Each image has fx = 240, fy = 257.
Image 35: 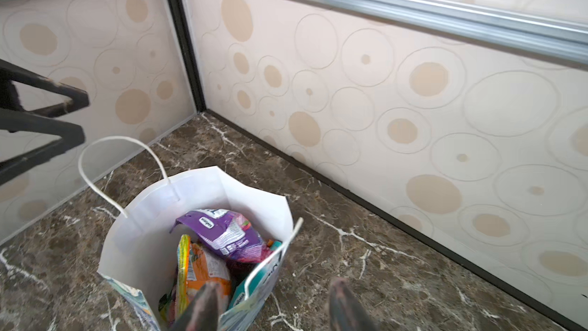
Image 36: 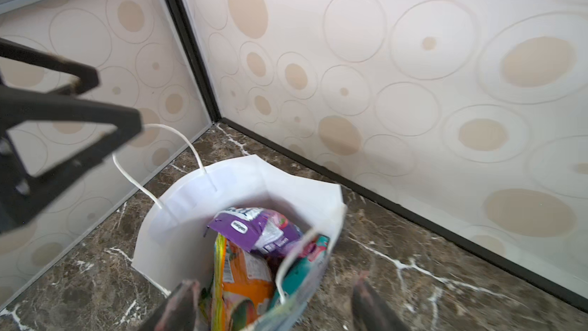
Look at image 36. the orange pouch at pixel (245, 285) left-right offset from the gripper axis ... left 0.034 m
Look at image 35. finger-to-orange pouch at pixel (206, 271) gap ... 0.273 m
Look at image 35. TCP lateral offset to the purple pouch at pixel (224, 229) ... left 0.066 m
